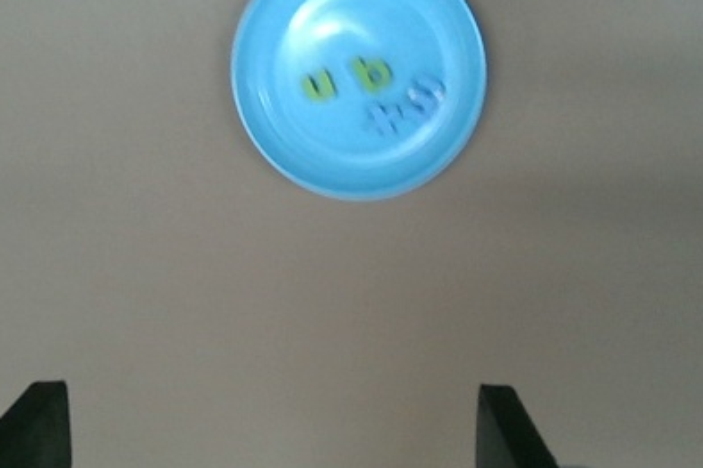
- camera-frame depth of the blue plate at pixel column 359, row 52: 56 centimeters
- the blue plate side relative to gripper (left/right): right
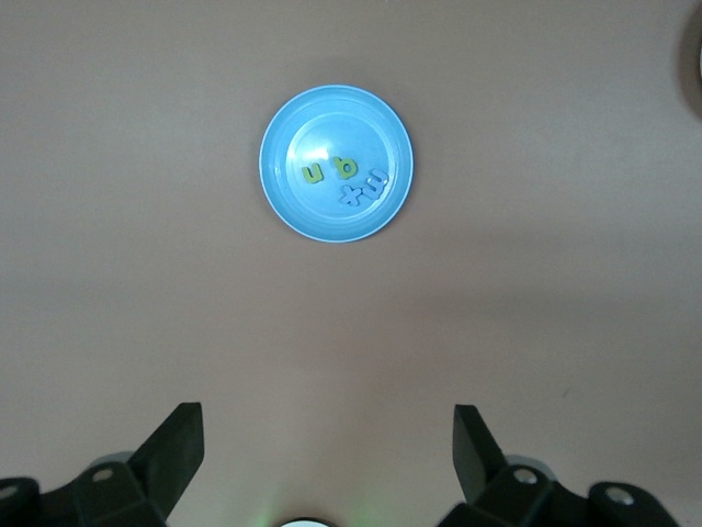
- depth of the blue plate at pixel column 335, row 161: 56 centimeters
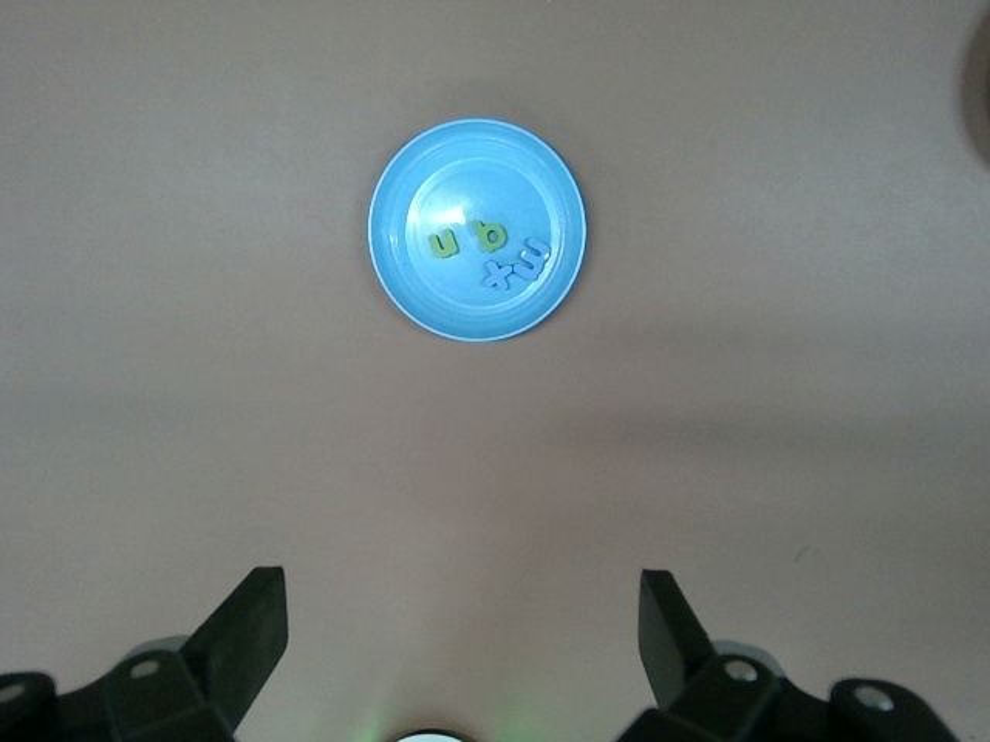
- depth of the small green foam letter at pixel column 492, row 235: 56 centimeters
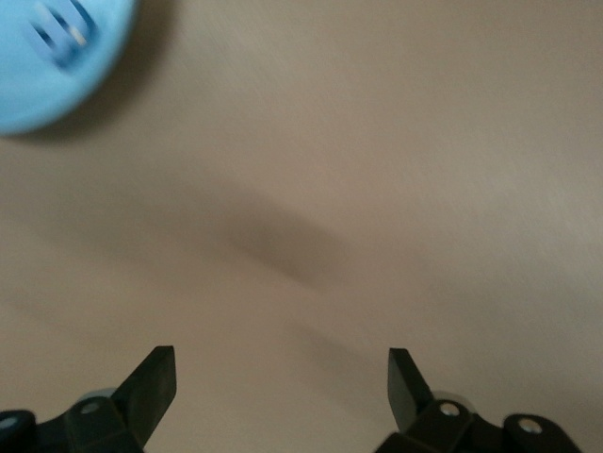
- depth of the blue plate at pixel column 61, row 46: 20 centimeters
